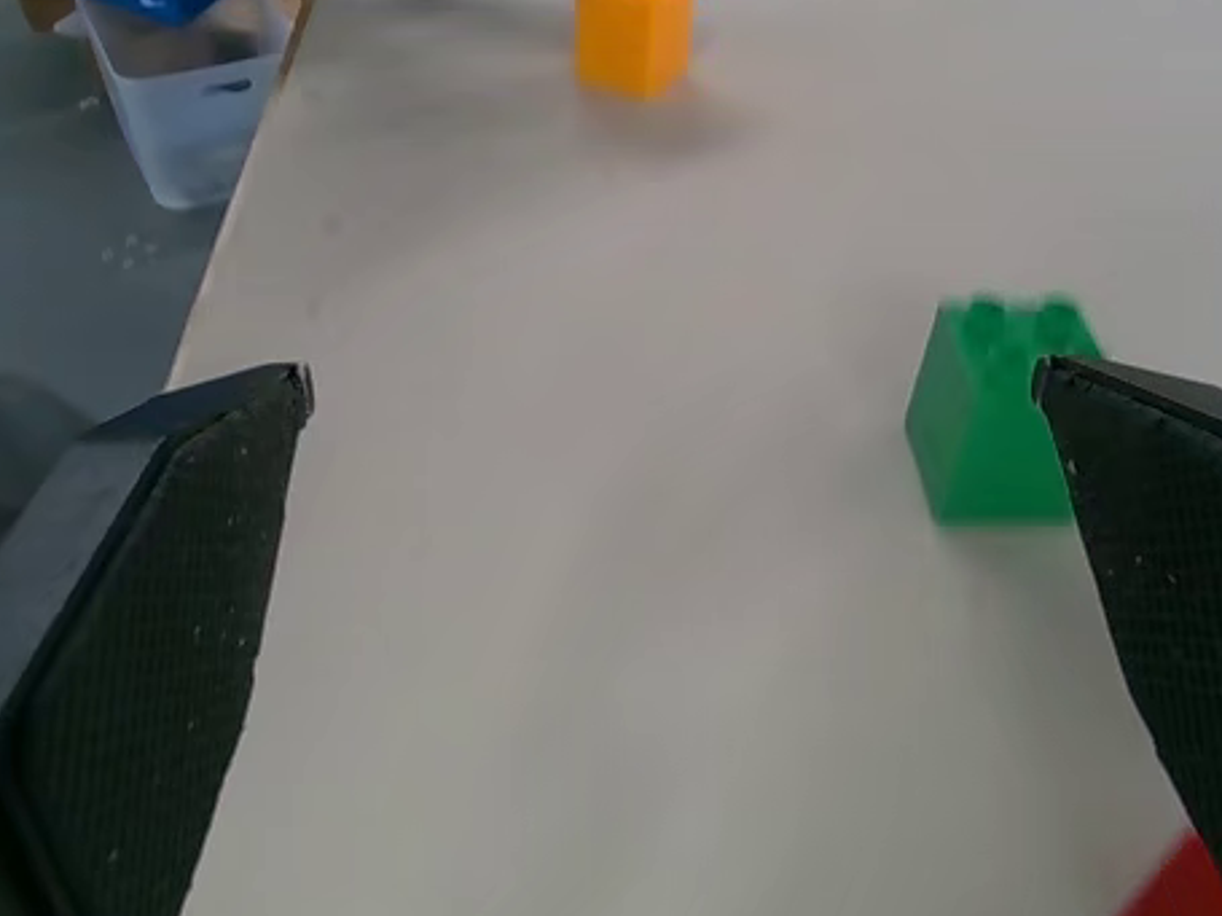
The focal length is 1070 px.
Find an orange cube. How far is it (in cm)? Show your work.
Location: (635, 22)
Endpoints: (576, 24), (691, 24)
Apparent size = 691 - 576 = 115 px
True size ≈ 3.9 cm
Depth = focal length × true size / apparent size = 1070 × 3.9 / 115 = 36.3 cm
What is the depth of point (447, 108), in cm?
35.6
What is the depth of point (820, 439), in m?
0.244
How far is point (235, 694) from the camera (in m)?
0.080
